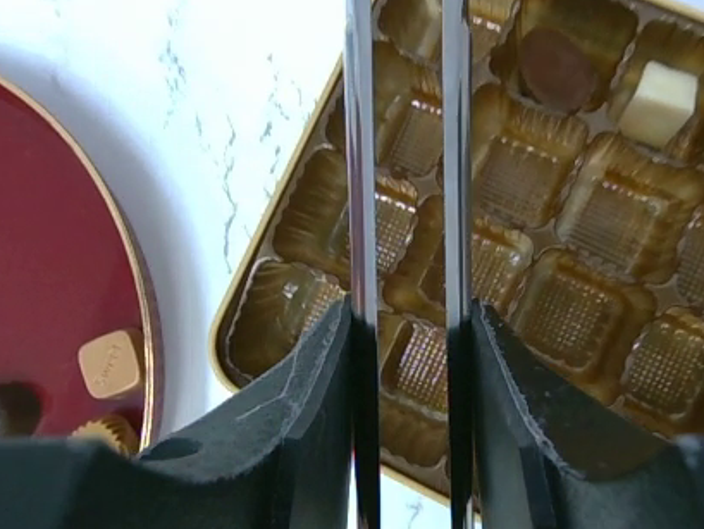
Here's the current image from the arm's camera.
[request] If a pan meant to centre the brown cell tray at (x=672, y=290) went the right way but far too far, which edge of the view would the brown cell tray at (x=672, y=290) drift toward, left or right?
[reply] Left
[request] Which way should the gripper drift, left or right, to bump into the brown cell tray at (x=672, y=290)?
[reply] Right
